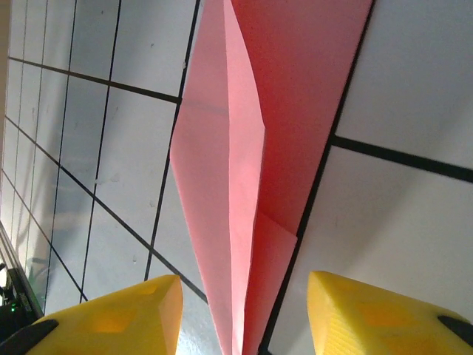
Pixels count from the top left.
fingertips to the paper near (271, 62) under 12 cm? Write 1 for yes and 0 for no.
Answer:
1
